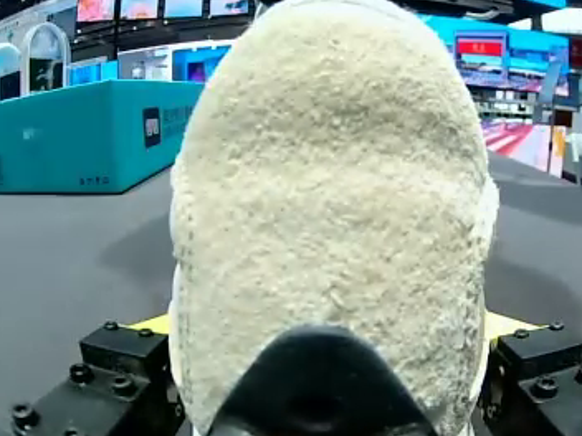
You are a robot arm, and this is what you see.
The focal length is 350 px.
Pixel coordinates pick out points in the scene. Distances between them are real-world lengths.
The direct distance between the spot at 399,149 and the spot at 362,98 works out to 0.4 inches.
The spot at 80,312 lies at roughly 6.8 inches from the camera.
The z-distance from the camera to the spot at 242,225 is 2.4 inches.
